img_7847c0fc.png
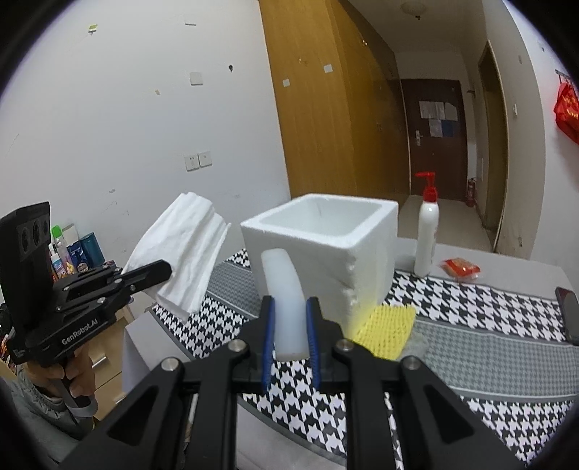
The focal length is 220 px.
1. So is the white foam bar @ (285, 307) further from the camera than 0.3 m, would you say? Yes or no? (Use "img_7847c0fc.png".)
No
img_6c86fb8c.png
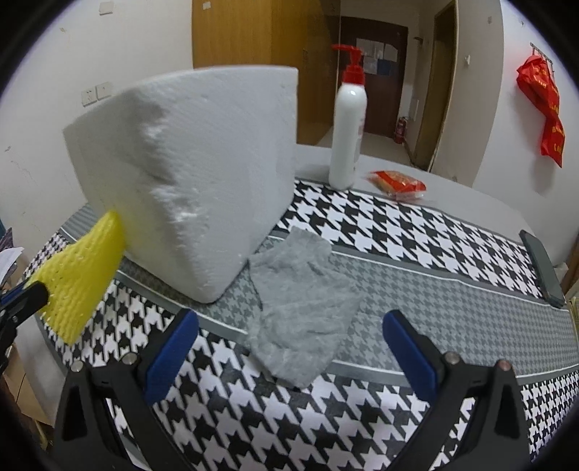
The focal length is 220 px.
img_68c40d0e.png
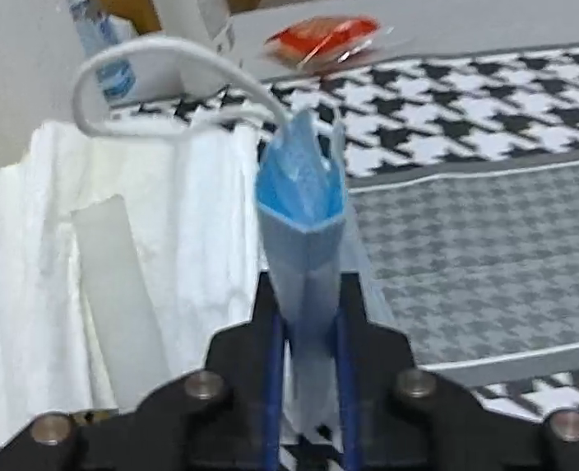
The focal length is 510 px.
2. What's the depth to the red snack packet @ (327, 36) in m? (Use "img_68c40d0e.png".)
Around 0.337 m
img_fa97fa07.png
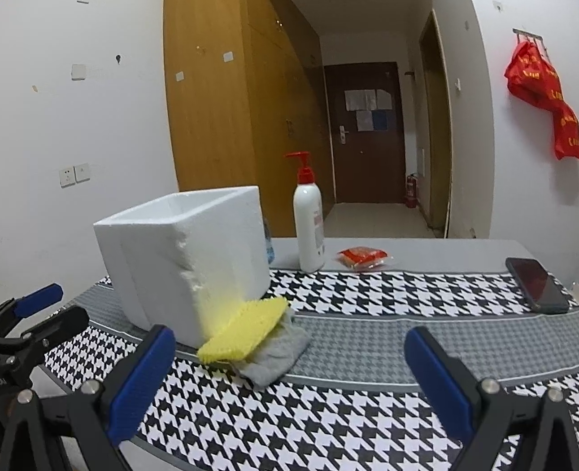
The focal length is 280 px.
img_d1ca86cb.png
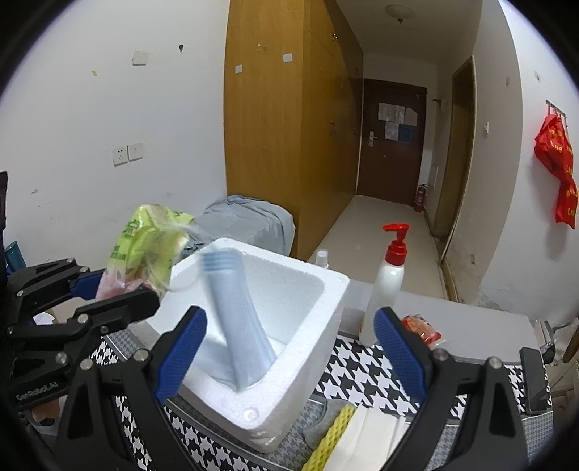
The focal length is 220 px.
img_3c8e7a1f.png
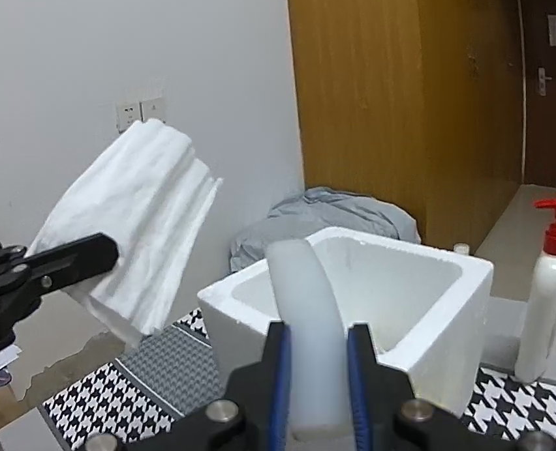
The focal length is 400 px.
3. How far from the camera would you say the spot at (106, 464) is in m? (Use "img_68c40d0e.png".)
Around 0.071 m
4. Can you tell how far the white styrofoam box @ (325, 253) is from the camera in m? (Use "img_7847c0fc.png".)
Around 0.225 m
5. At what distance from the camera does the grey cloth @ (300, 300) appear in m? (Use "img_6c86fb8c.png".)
Around 0.171 m
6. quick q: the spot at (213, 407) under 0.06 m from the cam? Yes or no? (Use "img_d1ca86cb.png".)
No
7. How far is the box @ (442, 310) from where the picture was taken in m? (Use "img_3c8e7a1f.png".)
Around 0.246 m
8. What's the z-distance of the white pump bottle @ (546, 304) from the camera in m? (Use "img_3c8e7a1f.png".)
Around 0.312 m
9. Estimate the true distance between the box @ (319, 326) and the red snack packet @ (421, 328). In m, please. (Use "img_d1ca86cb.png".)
Around 0.260 m
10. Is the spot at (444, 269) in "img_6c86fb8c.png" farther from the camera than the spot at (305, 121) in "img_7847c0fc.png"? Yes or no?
No
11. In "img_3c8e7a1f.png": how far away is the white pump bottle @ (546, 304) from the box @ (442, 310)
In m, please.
Around 0.160 m
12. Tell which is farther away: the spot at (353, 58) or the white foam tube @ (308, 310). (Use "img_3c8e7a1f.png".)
The spot at (353, 58)
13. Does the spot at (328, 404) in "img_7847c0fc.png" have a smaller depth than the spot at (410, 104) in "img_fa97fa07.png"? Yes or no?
Yes
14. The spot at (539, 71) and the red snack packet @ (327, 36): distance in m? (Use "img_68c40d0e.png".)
Around 0.151 m
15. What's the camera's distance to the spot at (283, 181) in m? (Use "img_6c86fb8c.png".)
Around 0.222 m
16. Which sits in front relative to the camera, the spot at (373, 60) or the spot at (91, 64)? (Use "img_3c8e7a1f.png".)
The spot at (91, 64)
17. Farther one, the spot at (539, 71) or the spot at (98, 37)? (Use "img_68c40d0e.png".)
The spot at (98, 37)
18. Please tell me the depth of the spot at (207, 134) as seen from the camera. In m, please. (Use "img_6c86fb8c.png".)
Around 0.101 m
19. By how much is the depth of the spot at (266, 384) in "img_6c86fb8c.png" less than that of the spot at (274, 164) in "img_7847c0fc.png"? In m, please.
1.480 m
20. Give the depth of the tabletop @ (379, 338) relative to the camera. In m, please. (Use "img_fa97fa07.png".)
Around 0.288 m
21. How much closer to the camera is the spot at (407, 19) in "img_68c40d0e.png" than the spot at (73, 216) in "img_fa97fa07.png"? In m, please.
0.601 m
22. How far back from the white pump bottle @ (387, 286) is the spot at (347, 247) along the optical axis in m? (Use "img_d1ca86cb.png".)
Around 1.816 m
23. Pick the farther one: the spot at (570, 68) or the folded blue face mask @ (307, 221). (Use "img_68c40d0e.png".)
The spot at (570, 68)
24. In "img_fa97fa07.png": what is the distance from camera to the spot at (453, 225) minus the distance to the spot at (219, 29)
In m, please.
Around 0.564 m
